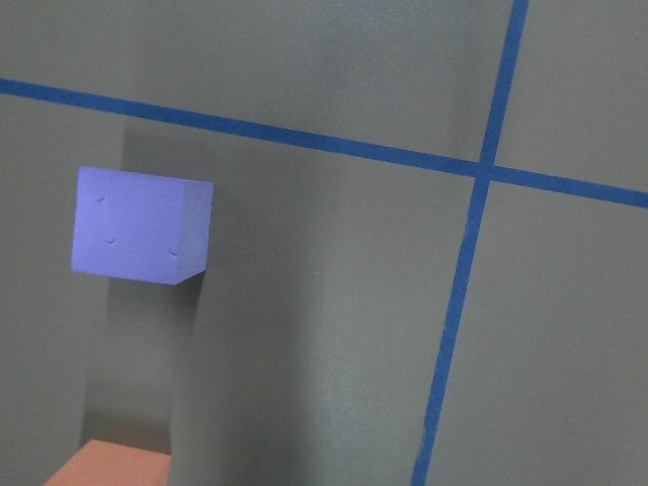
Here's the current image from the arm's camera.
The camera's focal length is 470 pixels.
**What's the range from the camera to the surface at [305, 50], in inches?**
From the viewpoint of this photo, the surface at [305, 50] is 12.2 inches away.

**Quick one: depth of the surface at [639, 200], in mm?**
The surface at [639, 200] has a depth from the camera of 310 millimeters.

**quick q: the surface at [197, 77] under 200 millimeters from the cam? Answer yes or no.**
No

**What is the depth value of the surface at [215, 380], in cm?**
The surface at [215, 380] is at a depth of 33.3 centimeters.

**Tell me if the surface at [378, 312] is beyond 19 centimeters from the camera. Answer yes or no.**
Yes

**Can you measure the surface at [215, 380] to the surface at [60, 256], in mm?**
The segment joining the surface at [215, 380] and the surface at [60, 256] has a length of 140 millimeters.

